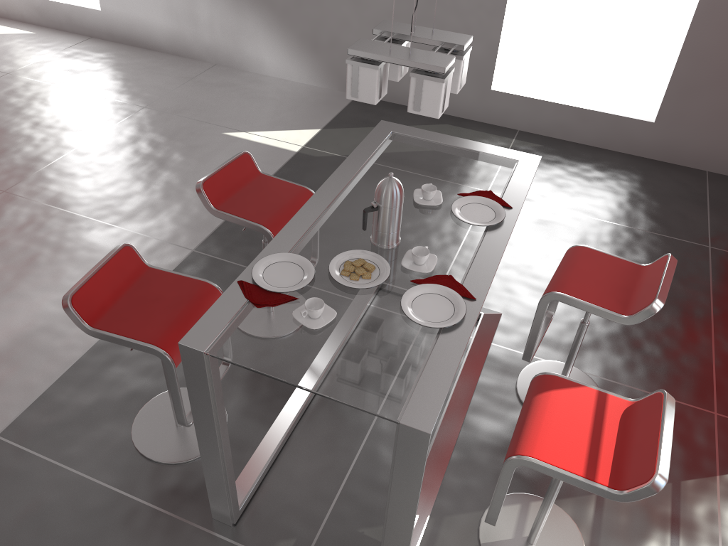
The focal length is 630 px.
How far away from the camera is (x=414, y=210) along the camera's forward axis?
8.24 ft

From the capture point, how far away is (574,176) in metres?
4.80

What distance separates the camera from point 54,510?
2.52m

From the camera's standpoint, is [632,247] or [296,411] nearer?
[296,411]

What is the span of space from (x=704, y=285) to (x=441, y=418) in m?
2.05

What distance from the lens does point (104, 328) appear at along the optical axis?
229 cm

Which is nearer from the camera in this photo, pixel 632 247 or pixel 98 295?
pixel 98 295

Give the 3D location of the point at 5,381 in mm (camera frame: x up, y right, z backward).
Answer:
(-518, -1714, -3012)

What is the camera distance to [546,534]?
99.5 inches

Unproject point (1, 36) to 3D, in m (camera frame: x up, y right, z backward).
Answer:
(2.42, -3.71, -6.46)

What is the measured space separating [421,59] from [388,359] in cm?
88

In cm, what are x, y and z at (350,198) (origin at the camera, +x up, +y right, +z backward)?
(30, -5, -256)

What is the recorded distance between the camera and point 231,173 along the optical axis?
303cm

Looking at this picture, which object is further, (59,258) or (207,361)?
(59,258)

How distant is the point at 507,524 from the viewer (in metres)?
2.56

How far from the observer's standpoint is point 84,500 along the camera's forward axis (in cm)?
256

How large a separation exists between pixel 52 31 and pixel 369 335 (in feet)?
20.8

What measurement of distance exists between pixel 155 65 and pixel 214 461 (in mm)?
4904

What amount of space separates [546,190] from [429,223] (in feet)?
8.05

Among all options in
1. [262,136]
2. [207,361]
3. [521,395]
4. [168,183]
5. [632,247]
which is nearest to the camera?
[207,361]

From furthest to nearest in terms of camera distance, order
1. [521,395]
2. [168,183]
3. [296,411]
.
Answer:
[168,183] > [521,395] > [296,411]

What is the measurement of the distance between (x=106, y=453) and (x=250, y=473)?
649 mm

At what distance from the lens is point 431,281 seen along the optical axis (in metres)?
2.17
